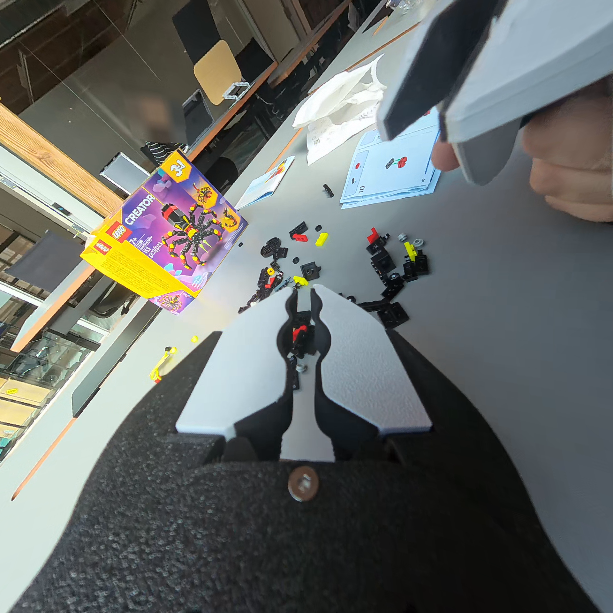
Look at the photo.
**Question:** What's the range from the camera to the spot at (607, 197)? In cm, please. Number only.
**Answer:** 10

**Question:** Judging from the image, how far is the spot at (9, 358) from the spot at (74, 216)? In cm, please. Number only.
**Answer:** 188

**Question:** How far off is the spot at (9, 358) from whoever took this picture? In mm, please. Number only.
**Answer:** 3043

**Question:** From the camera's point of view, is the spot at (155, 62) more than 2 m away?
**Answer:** yes

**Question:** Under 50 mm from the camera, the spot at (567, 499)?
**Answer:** no

